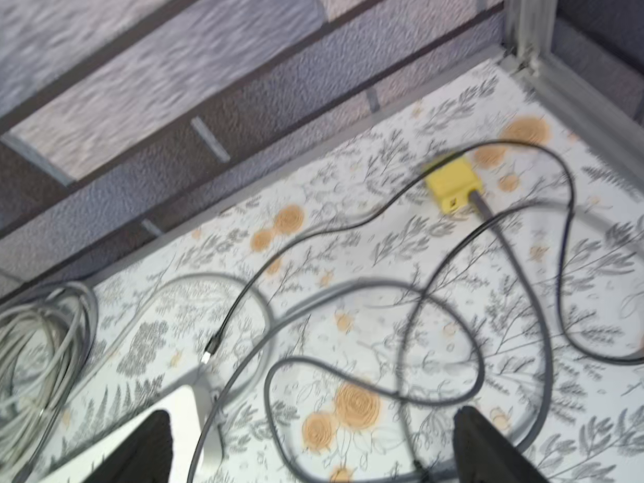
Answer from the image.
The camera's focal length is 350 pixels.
How far are the pincers' tips from the yellow charger seen at [451, 183]?
approximately 28.8cm

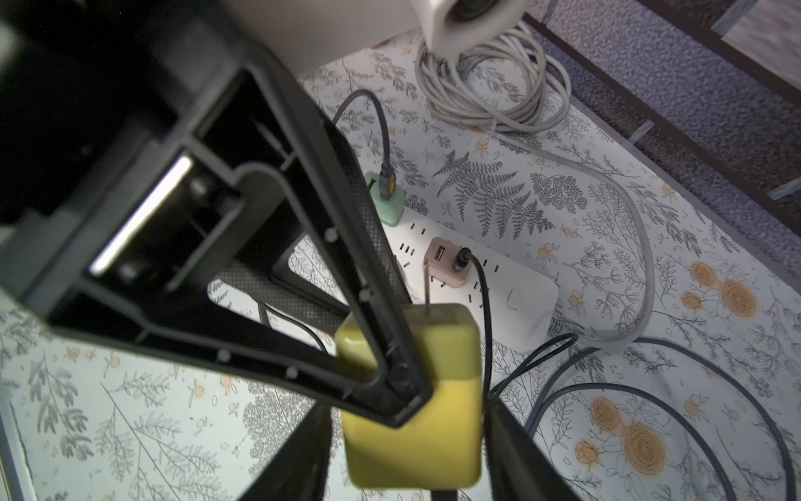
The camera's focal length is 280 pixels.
How far are the pincers' tips from the strip seen at [515, 282]?
approximately 22.2cm

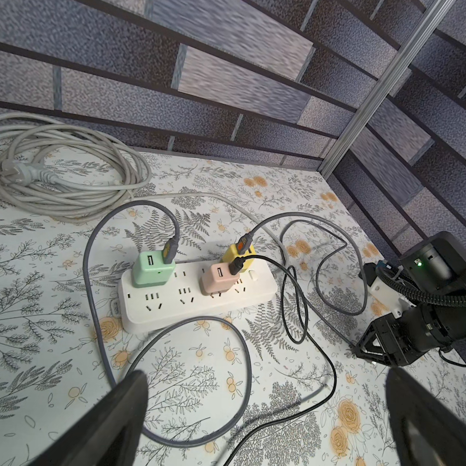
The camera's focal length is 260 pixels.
How far are the pincers' tips from the white power strip seen at [196, 298]?
approximately 27.9cm

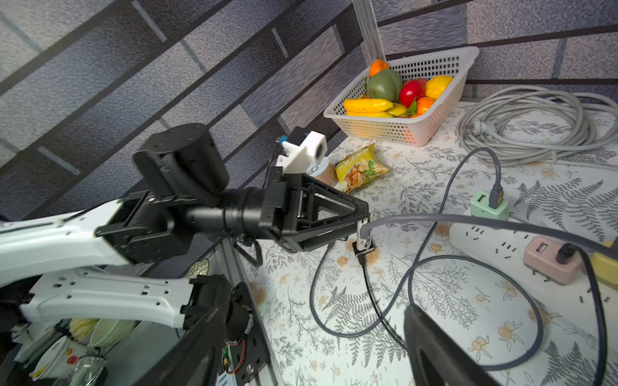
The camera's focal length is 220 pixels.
How far are the pincers' tips from the power strip seen at [484, 239]?
approximately 35.2cm

